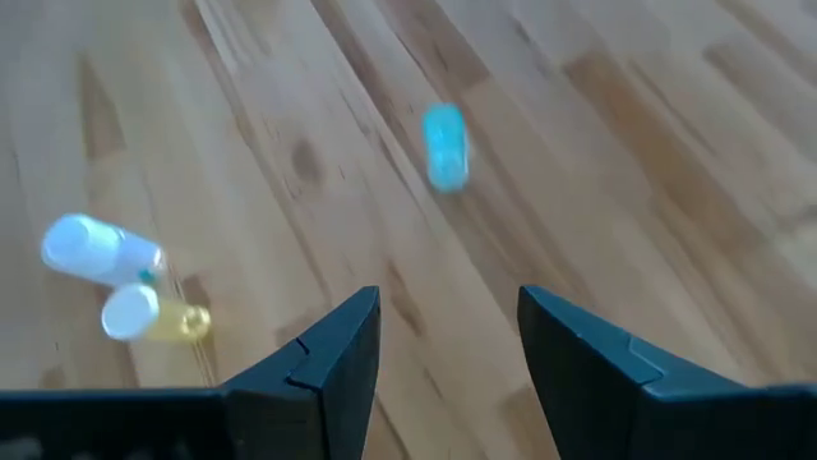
Query: Starting a slow downward pan at the top of the picture, which would a viewer see before the other: the teal bottle at (444,145) or the yellow bottle at (155,317)?
Result: the teal bottle
Query: If the yellow bottle at (155,317) slid into the teal bottle at (444,145), which way would the teal bottle at (444,145) get knocked from the camera's view, left or right?
Result: right
Query: If the teal bottle at (444,145) rolls and bumps the yellow bottle at (155,317), does the yellow bottle at (155,317) get pushed left or right as the camera sees it?
Result: left
